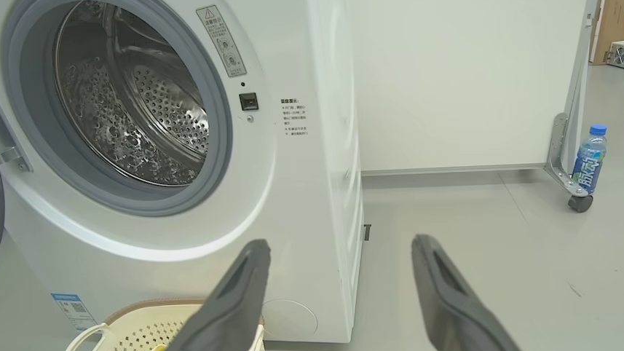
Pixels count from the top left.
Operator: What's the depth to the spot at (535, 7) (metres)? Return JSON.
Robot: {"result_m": 0.90}
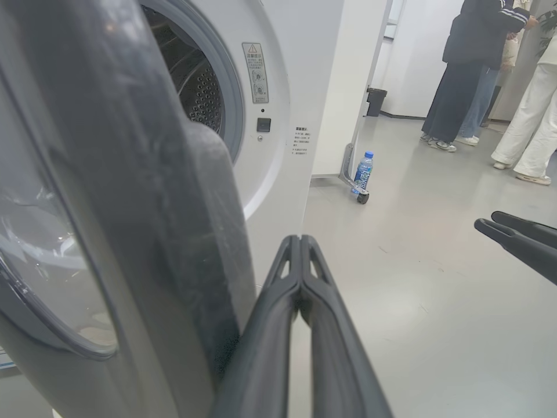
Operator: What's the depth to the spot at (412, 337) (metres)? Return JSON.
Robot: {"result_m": 0.68}
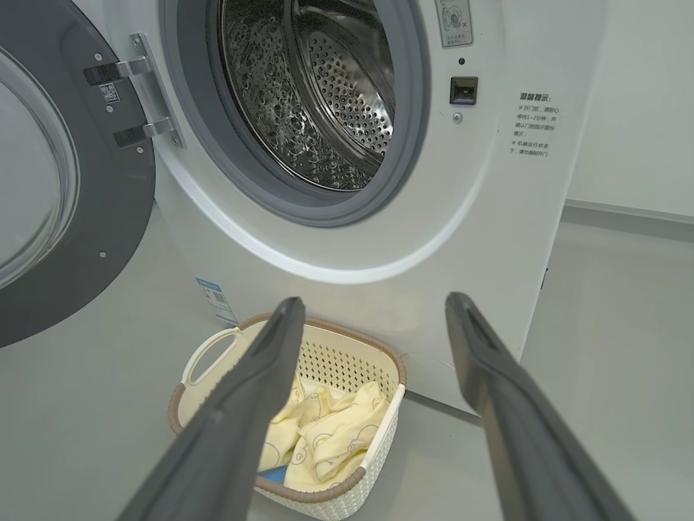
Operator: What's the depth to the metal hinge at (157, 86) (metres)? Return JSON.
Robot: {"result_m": 0.45}
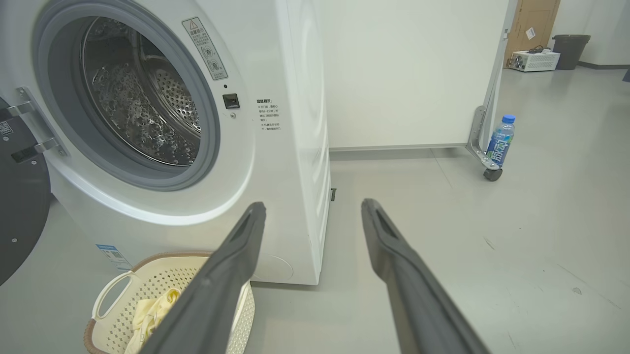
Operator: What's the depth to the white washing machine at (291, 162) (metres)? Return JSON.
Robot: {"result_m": 0.39}
